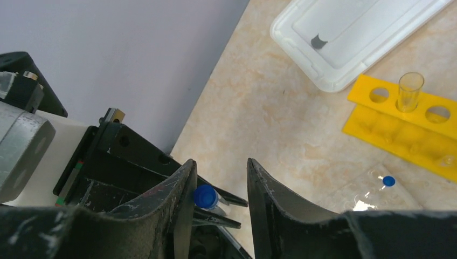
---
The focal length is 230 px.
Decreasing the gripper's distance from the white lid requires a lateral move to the right.
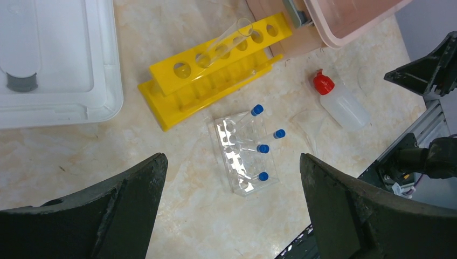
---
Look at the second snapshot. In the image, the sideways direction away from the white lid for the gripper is right.
